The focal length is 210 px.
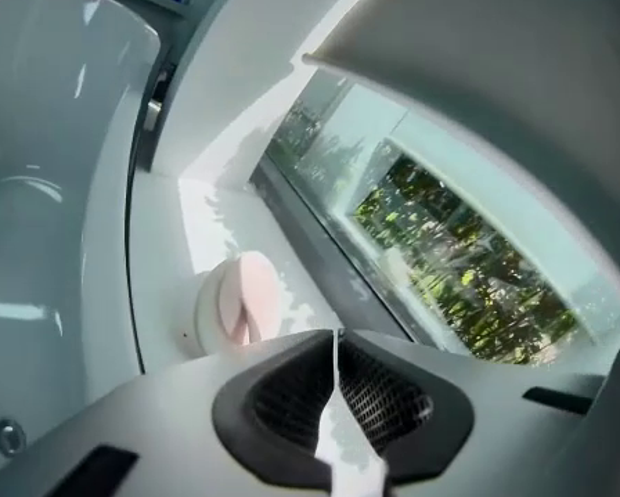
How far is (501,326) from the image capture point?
0.520m

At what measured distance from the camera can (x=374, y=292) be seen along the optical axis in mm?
392

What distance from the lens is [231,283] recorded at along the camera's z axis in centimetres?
21.9

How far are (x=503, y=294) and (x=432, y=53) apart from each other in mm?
758

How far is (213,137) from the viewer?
1.182 feet

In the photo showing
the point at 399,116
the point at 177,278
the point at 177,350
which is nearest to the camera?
the point at 177,350

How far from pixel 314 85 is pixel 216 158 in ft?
1.827

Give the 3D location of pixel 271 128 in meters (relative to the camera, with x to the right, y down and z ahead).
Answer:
(-0.086, -0.255, 0.406)

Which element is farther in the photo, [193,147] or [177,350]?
[193,147]

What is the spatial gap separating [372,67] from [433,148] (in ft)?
1.164

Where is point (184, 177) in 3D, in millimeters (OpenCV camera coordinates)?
(-260, -140, 390)

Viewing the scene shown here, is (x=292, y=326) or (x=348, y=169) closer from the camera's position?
(x=292, y=326)

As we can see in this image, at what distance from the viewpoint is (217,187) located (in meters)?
0.447

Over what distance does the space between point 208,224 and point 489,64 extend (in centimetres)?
45.6

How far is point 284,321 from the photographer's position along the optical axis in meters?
0.300

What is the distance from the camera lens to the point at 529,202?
1.019 ft

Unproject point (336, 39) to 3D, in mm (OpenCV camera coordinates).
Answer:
(36, -354, 256)

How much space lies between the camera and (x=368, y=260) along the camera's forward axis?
482 millimetres

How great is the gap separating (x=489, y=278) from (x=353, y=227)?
0.500 metres

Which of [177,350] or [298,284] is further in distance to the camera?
[298,284]

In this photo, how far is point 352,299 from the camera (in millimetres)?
344

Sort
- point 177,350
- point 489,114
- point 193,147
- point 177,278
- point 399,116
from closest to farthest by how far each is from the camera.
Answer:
point 489,114, point 177,350, point 177,278, point 193,147, point 399,116

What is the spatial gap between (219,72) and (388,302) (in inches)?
20.27
